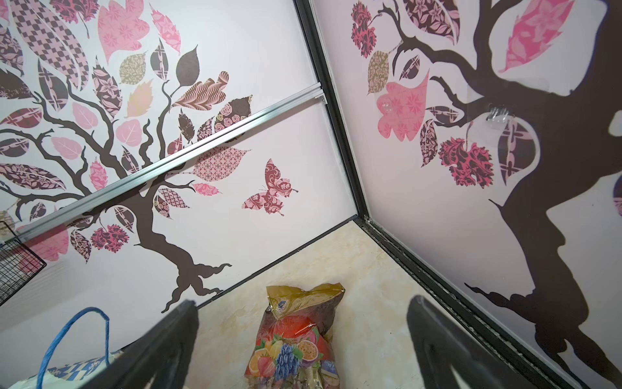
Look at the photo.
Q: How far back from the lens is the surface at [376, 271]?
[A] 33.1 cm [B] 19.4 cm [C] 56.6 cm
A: [C]
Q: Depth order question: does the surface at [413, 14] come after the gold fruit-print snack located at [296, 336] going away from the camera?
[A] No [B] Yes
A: [A]
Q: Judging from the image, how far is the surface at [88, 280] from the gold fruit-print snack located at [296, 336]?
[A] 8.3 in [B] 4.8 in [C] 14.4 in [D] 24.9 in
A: [D]
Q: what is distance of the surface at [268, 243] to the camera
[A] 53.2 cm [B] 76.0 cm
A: [B]
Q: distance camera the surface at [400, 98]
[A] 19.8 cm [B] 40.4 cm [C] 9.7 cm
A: [B]
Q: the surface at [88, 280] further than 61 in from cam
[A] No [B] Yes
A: [A]
